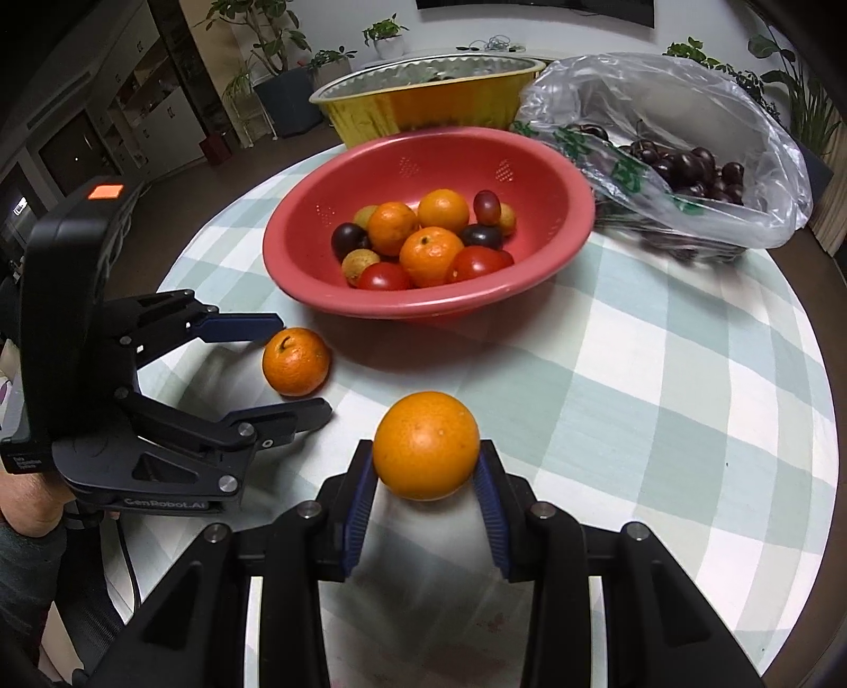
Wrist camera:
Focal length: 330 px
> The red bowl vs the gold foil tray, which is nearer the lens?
It looks like the red bowl is nearer.
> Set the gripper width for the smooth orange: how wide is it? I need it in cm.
Just about 3.7cm.
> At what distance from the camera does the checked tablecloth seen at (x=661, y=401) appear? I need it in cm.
Around 13.9cm.
